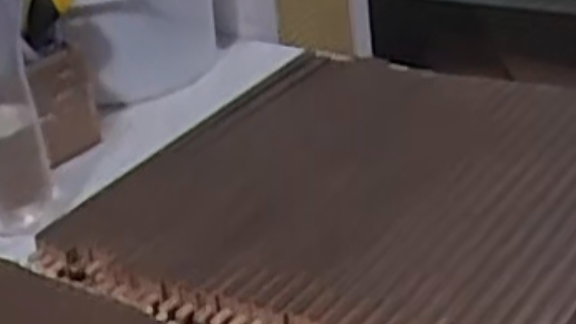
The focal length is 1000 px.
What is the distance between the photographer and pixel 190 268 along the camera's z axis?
0.953 meters

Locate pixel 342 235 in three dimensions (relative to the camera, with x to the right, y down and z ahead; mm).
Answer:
(50, 66, 916)

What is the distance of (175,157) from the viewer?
2.874 ft

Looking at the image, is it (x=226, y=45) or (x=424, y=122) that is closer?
(x=424, y=122)

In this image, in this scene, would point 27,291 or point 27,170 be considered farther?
point 27,170

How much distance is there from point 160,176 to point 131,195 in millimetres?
37

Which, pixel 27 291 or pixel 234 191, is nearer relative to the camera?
pixel 27 291

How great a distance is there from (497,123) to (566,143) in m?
0.075

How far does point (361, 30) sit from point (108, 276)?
1.215 m

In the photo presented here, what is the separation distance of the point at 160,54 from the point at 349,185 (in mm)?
494

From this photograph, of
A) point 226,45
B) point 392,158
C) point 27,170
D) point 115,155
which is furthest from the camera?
point 226,45

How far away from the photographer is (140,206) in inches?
35.99

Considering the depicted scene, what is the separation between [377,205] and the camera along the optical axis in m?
0.893

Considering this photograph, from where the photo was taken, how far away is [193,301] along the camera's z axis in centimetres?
78.4

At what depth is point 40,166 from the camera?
1.014 meters

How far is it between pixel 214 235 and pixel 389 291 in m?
0.217

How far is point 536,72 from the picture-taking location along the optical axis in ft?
5.980

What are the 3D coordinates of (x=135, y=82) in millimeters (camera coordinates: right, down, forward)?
(-200, -104, 1306)

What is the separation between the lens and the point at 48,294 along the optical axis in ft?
2.598

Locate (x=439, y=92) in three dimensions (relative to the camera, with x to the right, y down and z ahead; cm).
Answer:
(14.2, -6.6, 94.6)

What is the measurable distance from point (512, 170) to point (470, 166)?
55 mm

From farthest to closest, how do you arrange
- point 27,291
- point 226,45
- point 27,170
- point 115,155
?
point 226,45
point 115,155
point 27,170
point 27,291

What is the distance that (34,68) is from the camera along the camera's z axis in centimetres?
105.0
